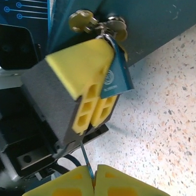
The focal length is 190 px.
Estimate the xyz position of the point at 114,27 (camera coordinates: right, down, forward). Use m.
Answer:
(0.010, -0.042, 0.118)

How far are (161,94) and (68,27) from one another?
0.111 metres

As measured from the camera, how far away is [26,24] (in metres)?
0.672

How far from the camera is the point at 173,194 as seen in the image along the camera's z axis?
0.578 feet

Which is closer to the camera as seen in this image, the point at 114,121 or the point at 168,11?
the point at 168,11

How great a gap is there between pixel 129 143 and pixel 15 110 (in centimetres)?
14.9

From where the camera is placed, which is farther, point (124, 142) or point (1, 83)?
point (124, 142)

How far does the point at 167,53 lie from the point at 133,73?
5.3 cm

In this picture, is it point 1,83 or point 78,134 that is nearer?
point 78,134

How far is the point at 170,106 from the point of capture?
176 millimetres

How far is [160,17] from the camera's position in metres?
0.114

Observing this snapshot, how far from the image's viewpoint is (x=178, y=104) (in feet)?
0.548

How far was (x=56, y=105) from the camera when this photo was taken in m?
0.120

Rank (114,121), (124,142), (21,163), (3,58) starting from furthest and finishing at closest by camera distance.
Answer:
(114,121) > (124,142) > (3,58) > (21,163)

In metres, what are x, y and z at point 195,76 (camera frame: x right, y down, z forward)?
(0.076, -0.016, 0.152)

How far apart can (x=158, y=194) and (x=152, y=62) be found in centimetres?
15.3

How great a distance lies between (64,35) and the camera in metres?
0.130

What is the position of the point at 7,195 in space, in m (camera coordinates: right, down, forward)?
(-0.105, 0.113, 0.214)

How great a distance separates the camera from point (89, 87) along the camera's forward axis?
12.3cm

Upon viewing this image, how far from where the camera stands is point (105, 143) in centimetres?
29.9

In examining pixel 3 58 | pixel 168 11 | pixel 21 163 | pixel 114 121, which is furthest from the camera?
pixel 114 121

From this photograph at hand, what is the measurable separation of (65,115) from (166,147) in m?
0.113

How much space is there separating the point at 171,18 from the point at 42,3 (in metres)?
0.685
